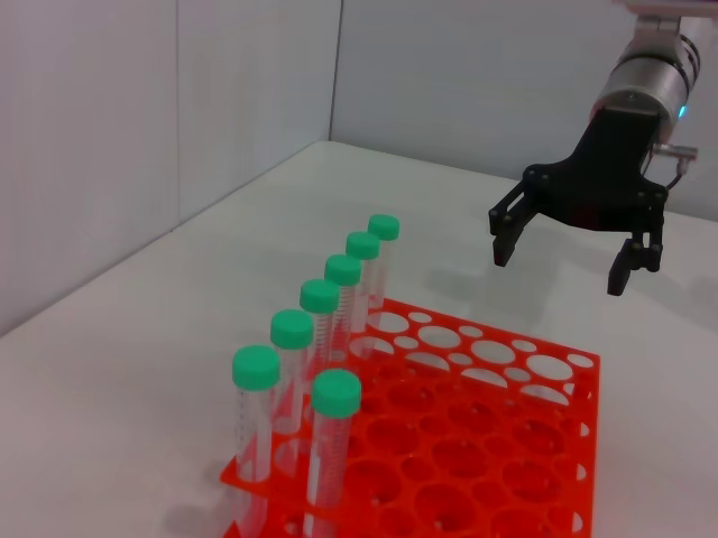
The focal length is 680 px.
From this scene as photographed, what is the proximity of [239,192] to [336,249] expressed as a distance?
16.5 cm

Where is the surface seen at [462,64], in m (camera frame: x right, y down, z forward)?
(0.146, -0.273, 0.902)

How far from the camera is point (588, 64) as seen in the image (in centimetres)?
85.6

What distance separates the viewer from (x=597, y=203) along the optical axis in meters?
0.482

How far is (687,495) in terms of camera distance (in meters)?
0.427

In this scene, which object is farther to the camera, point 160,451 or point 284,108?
point 284,108

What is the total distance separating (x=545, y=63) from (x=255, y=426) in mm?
715

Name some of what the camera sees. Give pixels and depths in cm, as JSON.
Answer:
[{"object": "rack", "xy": [586, 371], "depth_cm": 44.0}]

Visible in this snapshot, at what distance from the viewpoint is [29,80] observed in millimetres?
448

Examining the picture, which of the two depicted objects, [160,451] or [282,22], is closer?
[160,451]

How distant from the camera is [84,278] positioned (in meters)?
0.563

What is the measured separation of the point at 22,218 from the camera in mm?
479

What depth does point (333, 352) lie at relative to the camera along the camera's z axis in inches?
16.59

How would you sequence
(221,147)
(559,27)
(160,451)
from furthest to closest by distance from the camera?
(559,27)
(221,147)
(160,451)

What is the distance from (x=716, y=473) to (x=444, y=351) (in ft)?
0.639

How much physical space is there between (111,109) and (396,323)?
275 mm

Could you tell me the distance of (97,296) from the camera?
55.0 cm

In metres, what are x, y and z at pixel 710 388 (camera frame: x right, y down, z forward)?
(0.279, 0.091, 0.536)
